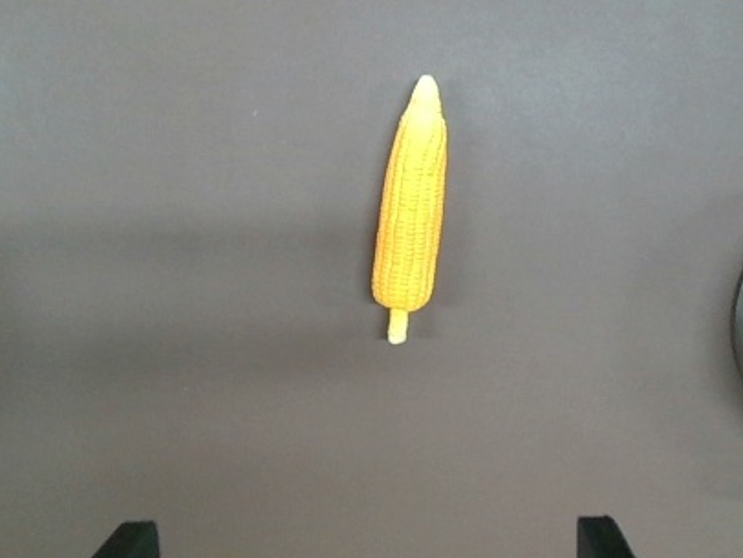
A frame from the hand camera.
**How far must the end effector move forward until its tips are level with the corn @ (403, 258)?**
388 mm ahead.

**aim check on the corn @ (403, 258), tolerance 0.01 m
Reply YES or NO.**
NO

